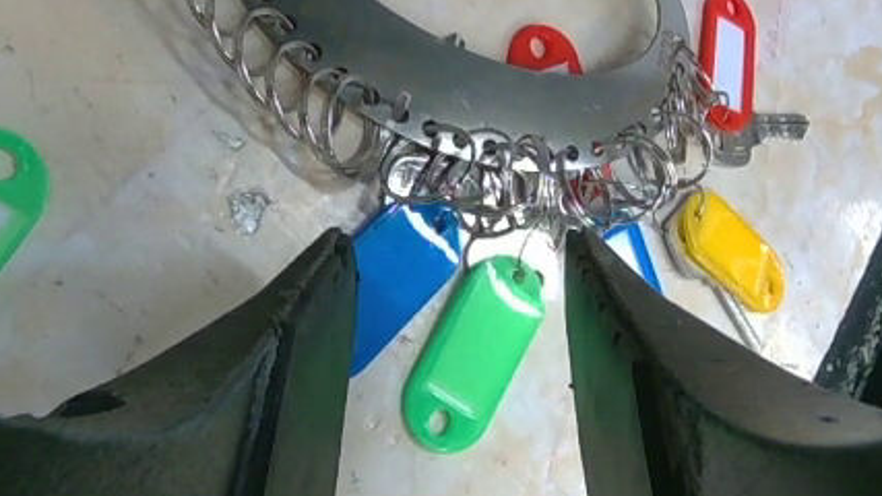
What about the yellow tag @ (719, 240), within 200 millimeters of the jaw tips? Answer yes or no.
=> yes
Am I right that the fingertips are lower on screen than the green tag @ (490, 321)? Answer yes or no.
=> no
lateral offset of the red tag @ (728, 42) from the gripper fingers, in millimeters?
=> 84 right
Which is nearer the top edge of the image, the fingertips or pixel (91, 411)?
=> the fingertips
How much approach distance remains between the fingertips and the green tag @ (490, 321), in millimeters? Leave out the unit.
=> 9
